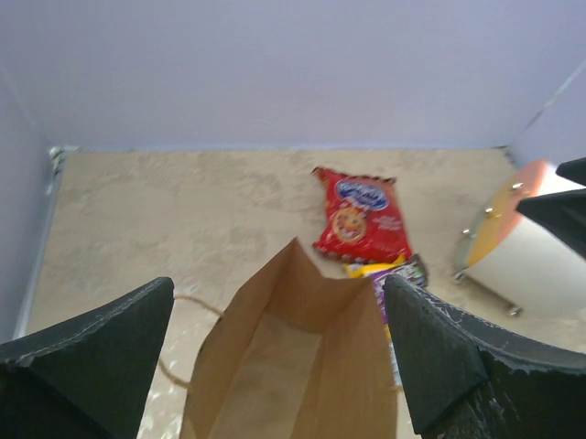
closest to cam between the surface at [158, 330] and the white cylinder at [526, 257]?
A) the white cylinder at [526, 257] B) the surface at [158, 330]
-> B)
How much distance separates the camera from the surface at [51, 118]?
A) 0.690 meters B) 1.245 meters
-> A)
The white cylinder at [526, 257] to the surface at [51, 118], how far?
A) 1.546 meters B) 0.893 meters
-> B)
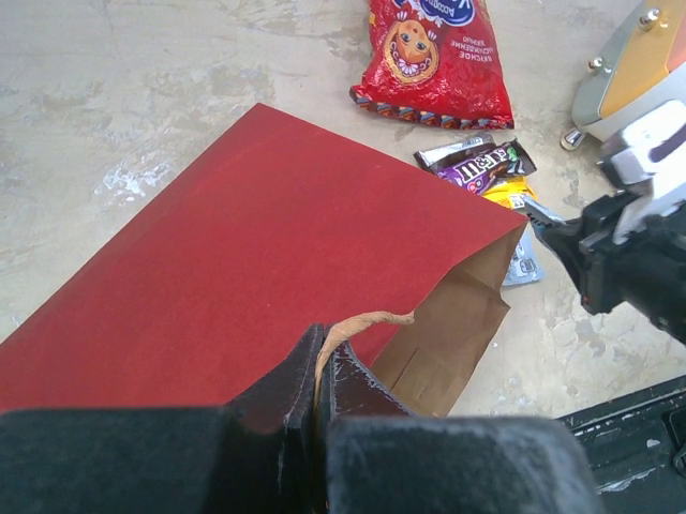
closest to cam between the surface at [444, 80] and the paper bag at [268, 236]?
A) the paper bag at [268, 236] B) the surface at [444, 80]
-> A)
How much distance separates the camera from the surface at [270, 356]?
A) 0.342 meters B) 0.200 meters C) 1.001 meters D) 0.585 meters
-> B)
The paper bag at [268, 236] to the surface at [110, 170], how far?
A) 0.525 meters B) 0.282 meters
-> B)
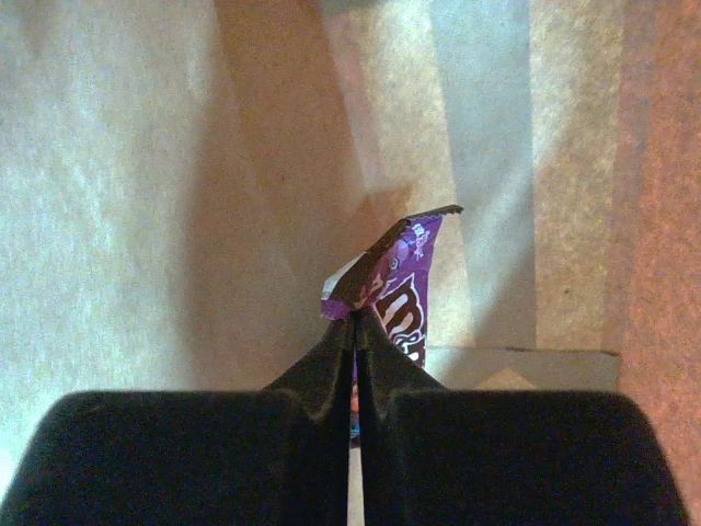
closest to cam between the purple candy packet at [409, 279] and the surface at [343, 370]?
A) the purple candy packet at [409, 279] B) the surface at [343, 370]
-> B)
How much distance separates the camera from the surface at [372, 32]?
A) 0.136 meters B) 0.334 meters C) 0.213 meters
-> C)
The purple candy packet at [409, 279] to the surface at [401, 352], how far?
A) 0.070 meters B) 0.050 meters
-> A)
